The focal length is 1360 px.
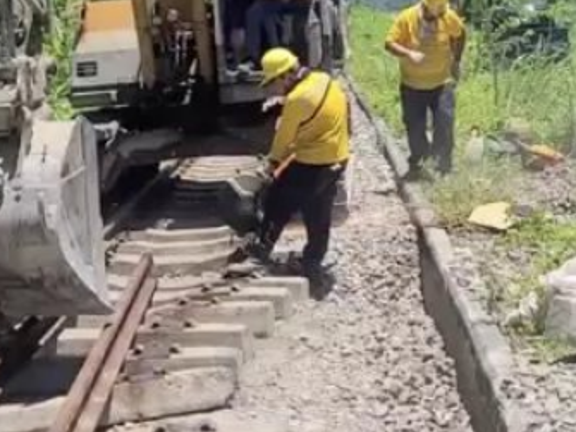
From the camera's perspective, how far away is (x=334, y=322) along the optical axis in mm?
6456

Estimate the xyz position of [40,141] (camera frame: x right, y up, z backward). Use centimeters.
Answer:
(-82, 24, -445)

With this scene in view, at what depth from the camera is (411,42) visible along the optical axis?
9.15 metres

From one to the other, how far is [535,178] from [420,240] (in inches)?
68.8

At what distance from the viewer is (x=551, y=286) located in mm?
5546

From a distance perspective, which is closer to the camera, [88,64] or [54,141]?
[54,141]

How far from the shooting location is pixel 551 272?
19.4 ft

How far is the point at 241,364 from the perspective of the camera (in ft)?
18.0

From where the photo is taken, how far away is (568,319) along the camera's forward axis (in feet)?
17.6

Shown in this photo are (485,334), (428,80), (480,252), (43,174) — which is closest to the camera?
(43,174)

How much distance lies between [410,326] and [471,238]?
115 centimetres

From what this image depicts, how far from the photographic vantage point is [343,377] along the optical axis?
5.66 metres

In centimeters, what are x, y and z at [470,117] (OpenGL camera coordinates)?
(141, 77, -1085)

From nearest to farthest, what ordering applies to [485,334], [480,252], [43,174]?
[43,174], [485,334], [480,252]

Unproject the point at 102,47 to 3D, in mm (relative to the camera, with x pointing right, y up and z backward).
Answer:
(-1304, 1184, -9502)

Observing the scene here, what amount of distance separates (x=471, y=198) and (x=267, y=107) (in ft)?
4.80

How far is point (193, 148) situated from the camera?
9.12m

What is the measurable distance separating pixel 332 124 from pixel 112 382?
246 cm

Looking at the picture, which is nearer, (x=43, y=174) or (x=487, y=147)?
(x=43, y=174)

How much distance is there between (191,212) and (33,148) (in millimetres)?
4418

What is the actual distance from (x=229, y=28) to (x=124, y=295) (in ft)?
11.8

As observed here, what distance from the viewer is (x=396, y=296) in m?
7.05

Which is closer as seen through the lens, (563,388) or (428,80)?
(563,388)
